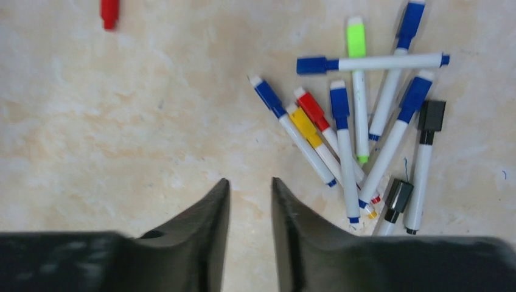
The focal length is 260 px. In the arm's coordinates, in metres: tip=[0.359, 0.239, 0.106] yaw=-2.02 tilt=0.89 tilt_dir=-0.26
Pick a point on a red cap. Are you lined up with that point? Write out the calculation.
Red cap: at (308, 104)
Going straight down, the gripper lands at: (275, 171)
Error right in the image: about 0.029 m
Error up in the image: about 0.055 m
Image right, in the arm's axes = (cos(yaw), sin(yaw)) = (cos(-2.02), sin(-2.02)) = (-0.434, -0.901)
Image up, in the arm's axes = (-sin(yaw), cos(yaw)) = (0.901, -0.434)
Move = error right * image right + error up * image up = 0.029 * (-0.434, -0.901) + 0.055 * (0.901, -0.434) = (0.037, -0.050) m
Target = tip + move = (0.359, 0.239) + (0.037, -0.050) = (0.396, 0.189) m
Distance to move = sqrt(0.037^2 + (-0.050)^2) = 0.062 m
Lined up (within 0.02 m)? 0.062 >= 0.02, so no
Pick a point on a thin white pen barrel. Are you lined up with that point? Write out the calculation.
Thin white pen barrel: at (412, 216)
Going straight down, the gripper lands at: (275, 171)
Error right in the image: about 0.109 m
Error up in the image: about -0.033 m
Image right, in the arm's axes = (cos(yaw), sin(yaw)) = (cos(-2.02), sin(-2.02)) = (-0.434, -0.901)
Image up, in the arm's axes = (-sin(yaw), cos(yaw)) = (0.901, -0.434)
Move = error right * image right + error up * image up = 0.109 * (-0.434, -0.901) + (-0.033) * (0.901, -0.434) = (-0.077, -0.084) m
Target = tip + move = (0.359, 0.239) + (-0.077, -0.084) = (0.282, 0.155) m
Distance to move = sqrt((-0.077)^2 + (-0.084)^2) = 0.114 m
Lined up (within 0.02 m)? 0.114 >= 0.02, so no
